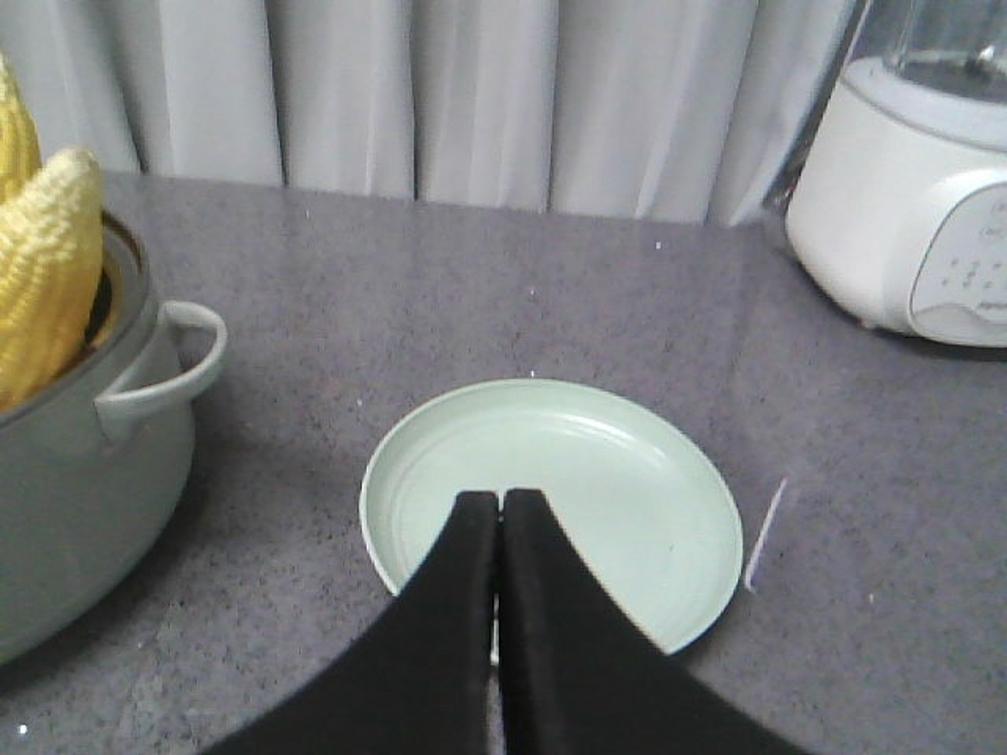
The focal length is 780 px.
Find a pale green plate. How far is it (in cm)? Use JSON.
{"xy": [645, 507], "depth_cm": 44.4}
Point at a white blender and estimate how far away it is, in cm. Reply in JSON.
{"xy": [897, 216], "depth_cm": 55.6}
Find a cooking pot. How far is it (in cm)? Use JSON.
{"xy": [96, 452], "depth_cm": 32.0}
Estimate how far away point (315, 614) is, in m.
0.384
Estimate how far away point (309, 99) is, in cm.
71.9
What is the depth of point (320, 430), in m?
0.487
